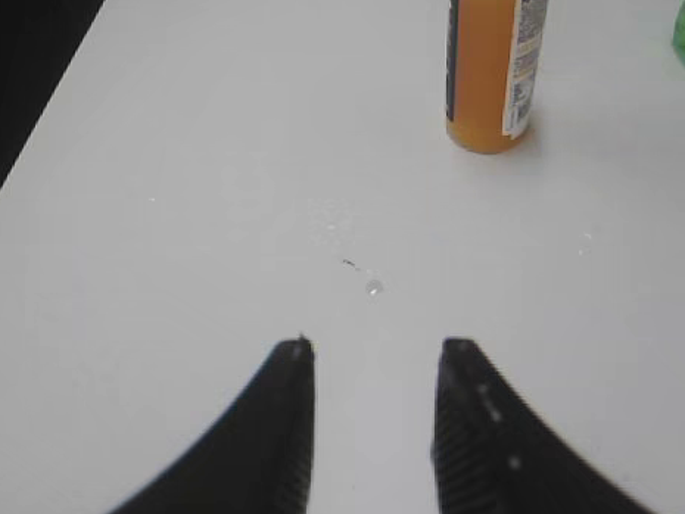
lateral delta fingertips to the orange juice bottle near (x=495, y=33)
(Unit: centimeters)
right by 6.6
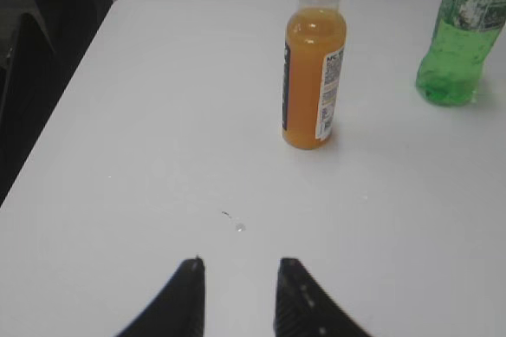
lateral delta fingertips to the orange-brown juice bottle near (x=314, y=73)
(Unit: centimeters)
right by 6.8
